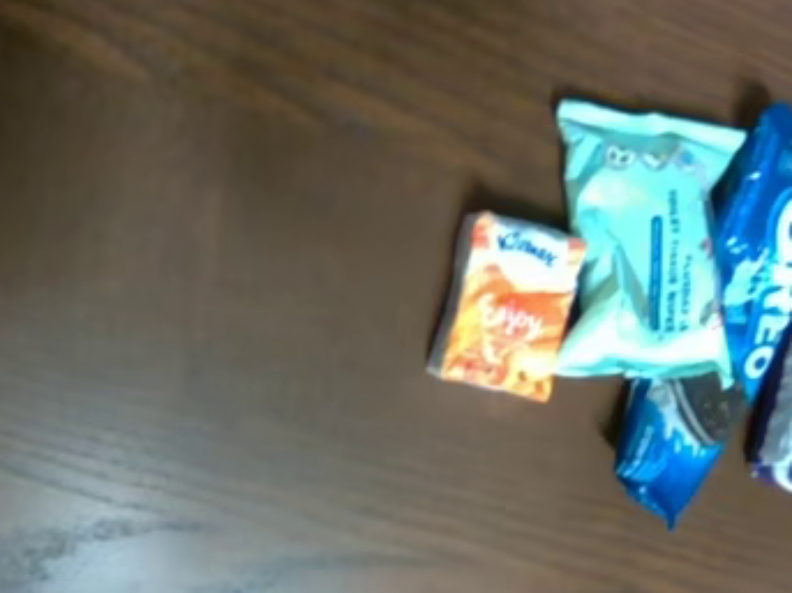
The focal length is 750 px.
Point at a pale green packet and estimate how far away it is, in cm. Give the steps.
Position in the image: (647, 162)
Endpoints: (636, 374), (651, 114)
Size in the image = sqrt((651 - 636)^2 + (374 - 114)^2) = 260 px
Physical size ≈ 11.6 cm
Distance = focal length * physical size / size in the image = 750 * 11.6 / 260 = 33.5 cm
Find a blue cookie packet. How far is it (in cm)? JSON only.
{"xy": [684, 414], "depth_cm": 33.9}
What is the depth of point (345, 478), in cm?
34.4
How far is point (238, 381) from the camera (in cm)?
33.0
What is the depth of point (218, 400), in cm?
33.0
